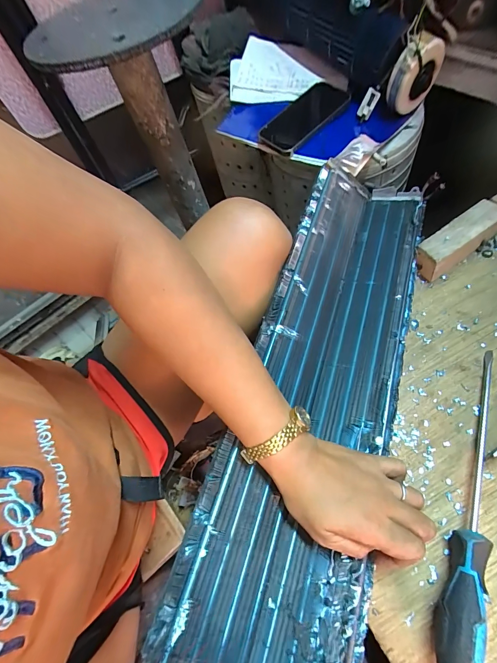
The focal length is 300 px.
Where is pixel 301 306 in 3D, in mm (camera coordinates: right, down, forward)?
(65, -25, 358)

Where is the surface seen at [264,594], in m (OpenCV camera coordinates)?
(0.014, 0.226, 0.230)

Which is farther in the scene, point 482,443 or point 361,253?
point 361,253

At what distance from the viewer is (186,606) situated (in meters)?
0.21

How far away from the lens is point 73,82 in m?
0.86

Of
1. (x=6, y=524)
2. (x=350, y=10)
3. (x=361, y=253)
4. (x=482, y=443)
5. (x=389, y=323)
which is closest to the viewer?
(x=6, y=524)

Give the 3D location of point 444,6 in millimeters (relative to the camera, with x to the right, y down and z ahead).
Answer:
(294, -468, 495)

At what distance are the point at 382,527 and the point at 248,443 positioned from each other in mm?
122

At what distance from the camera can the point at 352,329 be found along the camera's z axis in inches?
14.05

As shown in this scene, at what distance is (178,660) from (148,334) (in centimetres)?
24.3

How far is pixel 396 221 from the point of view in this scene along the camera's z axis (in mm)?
437

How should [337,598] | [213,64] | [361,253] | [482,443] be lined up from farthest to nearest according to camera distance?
[213,64] > [361,253] > [482,443] > [337,598]

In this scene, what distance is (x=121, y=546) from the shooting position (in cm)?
27.9

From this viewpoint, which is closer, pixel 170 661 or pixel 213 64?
pixel 170 661

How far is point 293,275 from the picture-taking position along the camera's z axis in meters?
0.37

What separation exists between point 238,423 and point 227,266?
174 mm

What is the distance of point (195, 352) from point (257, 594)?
0.691 feet

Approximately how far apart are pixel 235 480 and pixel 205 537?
0.163 feet

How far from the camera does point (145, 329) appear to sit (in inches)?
9.73

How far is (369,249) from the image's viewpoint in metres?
0.42

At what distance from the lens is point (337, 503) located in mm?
219

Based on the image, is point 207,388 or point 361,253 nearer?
point 207,388

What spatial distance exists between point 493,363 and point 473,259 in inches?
6.16
